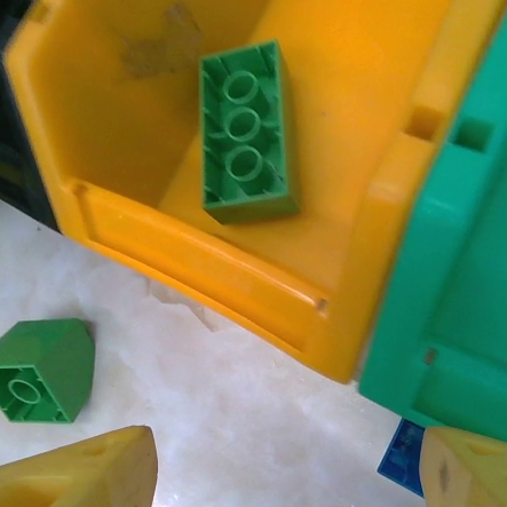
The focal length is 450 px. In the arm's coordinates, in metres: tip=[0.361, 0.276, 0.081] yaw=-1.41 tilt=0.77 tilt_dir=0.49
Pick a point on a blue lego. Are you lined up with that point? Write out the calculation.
Blue lego: at (398, 466)
Going straight down, the gripper lands at: (346, 431)
Offset right in the picture: about 0.018 m
Offset up in the picture: about -0.008 m
Picture right, in the arm's axes = (cos(yaw), sin(yaw)) = (cos(-1.41), sin(-1.41)) = (0.160, -0.987)
Picture up, in the arm's axes = (-sin(yaw), cos(yaw)) = (0.987, 0.160)
Move = offset right * picture right + offset up * picture up = 0.018 * (0.160, -0.987) + (-0.008) * (0.987, 0.160) = (-0.005, -0.019) m
Target = tip + move = (0.361, 0.276) + (-0.005, -0.019) = (0.356, 0.257) m
Distance to move = sqrt((-0.005)^2 + (-0.019)^2) = 0.01965 m
Lined up (within 0.02 m)? 0.01965 < 0.02, so yes
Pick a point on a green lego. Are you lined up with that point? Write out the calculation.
Green lego: at (36, 371)
Going straight down, the gripper lands at: (346, 431)
Offset right in the picture: about -0.108 m
Offset up in the picture: about 0.021 m
Picture right, in the arm's axes = (cos(yaw), sin(yaw)) = (cos(-1.41), sin(-1.41)) = (0.160, -0.987)
Picture up, in the arm's axes = (-sin(yaw), cos(yaw)) = (0.987, 0.160)
Move = offset right * picture right + offset up * picture up = -0.108 * (0.160, -0.987) + 0.021 * (0.987, 0.160) = (0.003, 0.110) m
Target = tip + move = (0.361, 0.276) + (0.003, 0.110) = (0.364, 0.386) m
Distance to move = sqrt(0.003^2 + 0.110^2) = 0.110 m
Lined up (within 0.02 m)? 0.110 >= 0.02, so no
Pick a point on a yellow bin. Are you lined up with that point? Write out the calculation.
Yellow bin: at (104, 79)
Going straight down, the gripper lands at: (346, 431)
Offset right in the picture: about -0.067 m
Offset up in the picture: about 0.113 m
Picture right, in the arm's axes = (cos(yaw), sin(yaw)) = (cos(-1.41), sin(-1.41)) = (0.160, -0.987)
Picture up, in the arm's axes = (-sin(yaw), cos(yaw)) = (0.987, 0.160)
Move = offset right * picture right + offset up * picture up = -0.067 * (0.160, -0.987) + 0.113 * (0.987, 0.160) = (0.101, 0.084) m
Target = tip + move = (0.361, 0.276) + (0.101, 0.084) = (0.462, 0.360) m
Distance to move = sqrt(0.101^2 + 0.084^2) = 0.131 m
Lined up (within 0.02 m)? 0.131 >= 0.02, so no
